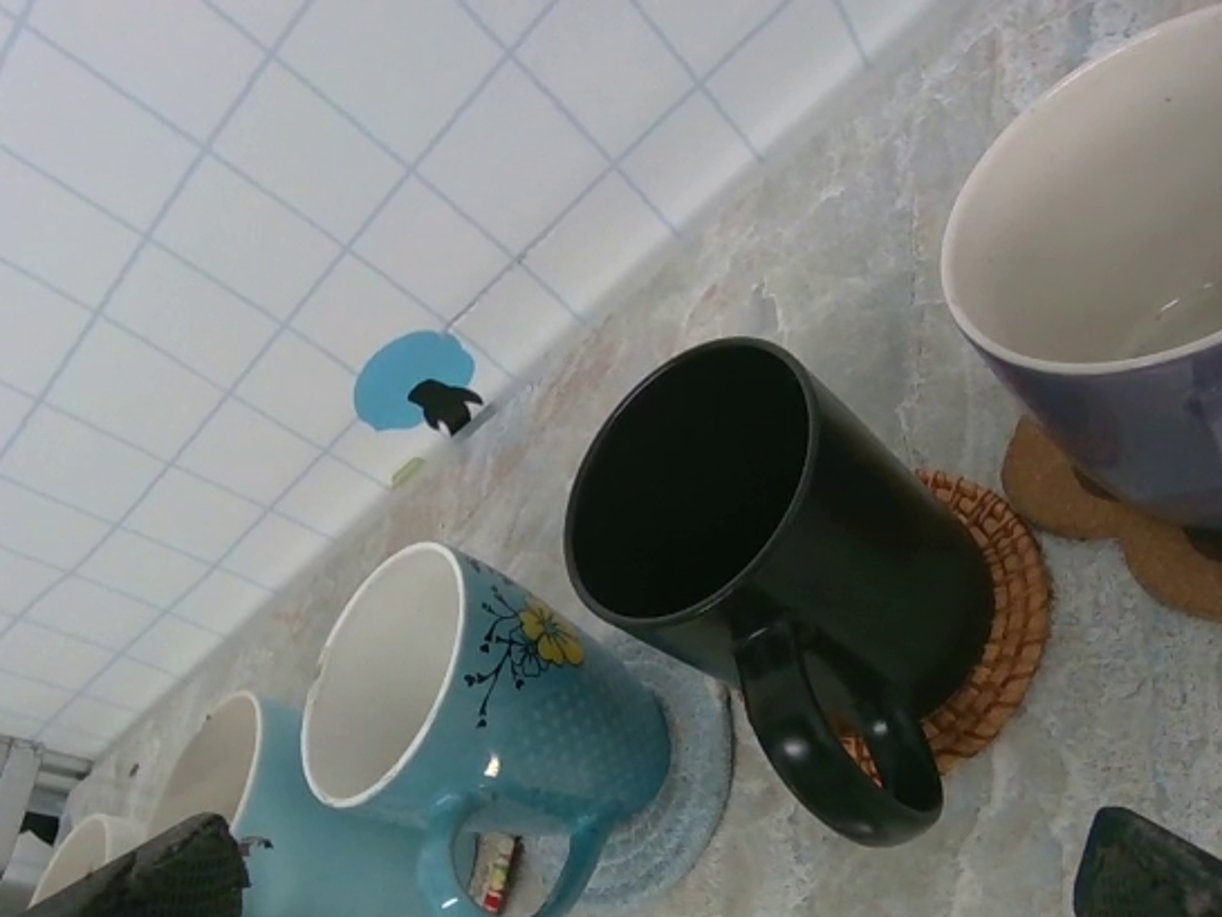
After exchanging the positions of the held cup and the black mug @ column 779, row 541, would the camera see the black mug @ column 779, row 541 as the nearer of the two?
(A) yes
(B) no
(B) no

Suppose a toss meant for the held cup hit the black mug @ column 779, row 541 instead. Did it go wide to the left or right of the target, as seen by the camera?
(A) right
(B) left
(A) right

A time-of-flight sensor at the camera times light round trips. Which gives the shorter round trip: the black mug @ column 779, row 541 or the held cup?
(A) the black mug
(B) the held cup
(A) the black mug

Would a block dropped immediately to the image-right of the held cup crowd the space between the held cup and the lavender mug @ column 1137, row 270?
(A) no
(B) yes
(B) yes

Which border of the frame, left or right, lies nearest the lavender mug @ column 1137, row 270?
(A) right
(B) left
(A) right

If the black mug @ column 779, row 541 slid steadily leftward across the picture while the blue flowered mug @ column 478, row 698 stayed put, would their side-to-side gap shrink at first?
(A) yes
(B) no
(A) yes

